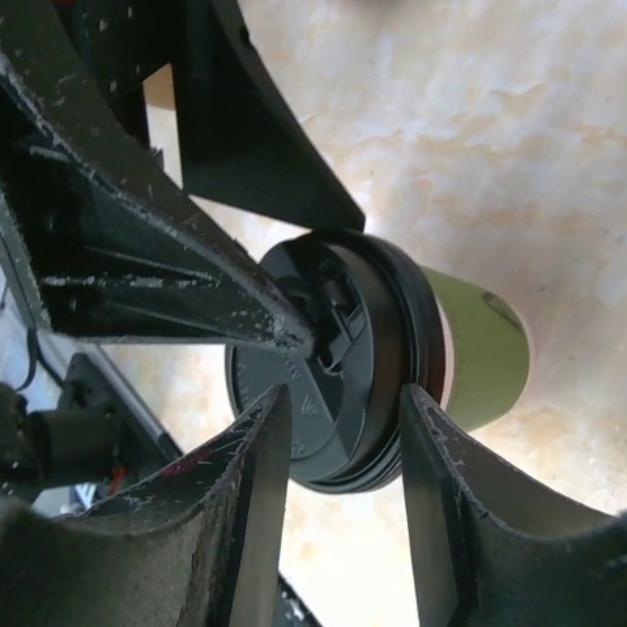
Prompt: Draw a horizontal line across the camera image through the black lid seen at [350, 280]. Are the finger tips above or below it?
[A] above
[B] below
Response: B

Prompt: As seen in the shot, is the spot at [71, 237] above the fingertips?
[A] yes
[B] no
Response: A

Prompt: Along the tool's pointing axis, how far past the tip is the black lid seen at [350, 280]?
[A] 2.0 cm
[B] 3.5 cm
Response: B

